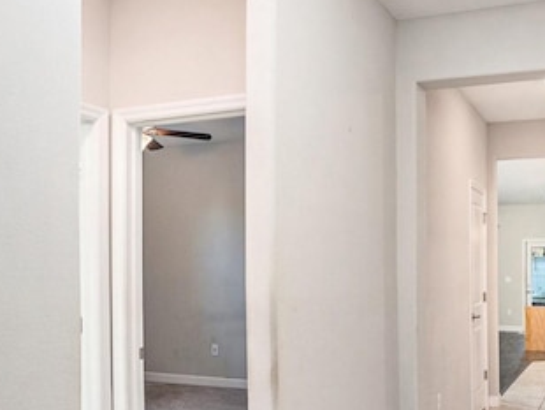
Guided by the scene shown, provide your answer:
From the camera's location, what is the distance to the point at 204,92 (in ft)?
10.1

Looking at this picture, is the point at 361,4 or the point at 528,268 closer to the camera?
the point at 361,4

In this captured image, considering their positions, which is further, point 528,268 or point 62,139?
point 528,268

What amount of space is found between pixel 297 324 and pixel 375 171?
3.69 feet

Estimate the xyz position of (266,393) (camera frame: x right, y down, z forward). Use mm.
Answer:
(-20, 684, 2262)

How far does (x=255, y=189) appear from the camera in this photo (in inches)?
93.6

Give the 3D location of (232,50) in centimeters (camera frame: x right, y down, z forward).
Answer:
(-16, -70, 304)

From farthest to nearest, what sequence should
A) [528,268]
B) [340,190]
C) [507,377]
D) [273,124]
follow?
[528,268]
[507,377]
[340,190]
[273,124]

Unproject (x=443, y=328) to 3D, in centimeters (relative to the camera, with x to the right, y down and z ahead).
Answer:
(117, 84, 414)

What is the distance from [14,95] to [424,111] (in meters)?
2.73

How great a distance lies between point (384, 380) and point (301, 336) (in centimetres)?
98

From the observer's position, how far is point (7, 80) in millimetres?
1372

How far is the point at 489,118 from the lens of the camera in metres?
5.78

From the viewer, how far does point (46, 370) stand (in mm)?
1386

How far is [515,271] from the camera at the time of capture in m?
12.7

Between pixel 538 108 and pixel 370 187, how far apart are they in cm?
292

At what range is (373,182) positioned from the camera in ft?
10.5

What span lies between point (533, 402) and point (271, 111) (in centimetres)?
483

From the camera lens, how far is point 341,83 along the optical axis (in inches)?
115

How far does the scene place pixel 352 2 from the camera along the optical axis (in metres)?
3.07

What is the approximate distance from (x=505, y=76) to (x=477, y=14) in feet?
1.20

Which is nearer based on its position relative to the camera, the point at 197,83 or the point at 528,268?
the point at 197,83

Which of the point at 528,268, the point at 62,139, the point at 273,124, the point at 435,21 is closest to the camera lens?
the point at 62,139
